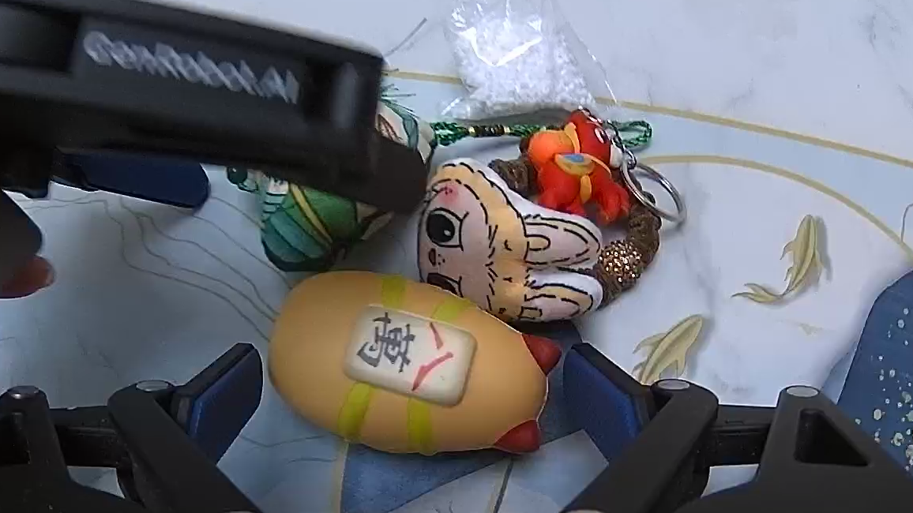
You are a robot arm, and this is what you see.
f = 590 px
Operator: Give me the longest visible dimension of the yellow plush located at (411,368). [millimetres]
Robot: Roughly 74mm.
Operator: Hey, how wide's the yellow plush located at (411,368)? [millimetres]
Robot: Roughly 45mm.
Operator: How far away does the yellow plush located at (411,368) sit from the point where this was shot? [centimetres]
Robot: Roughly 13.6cm.
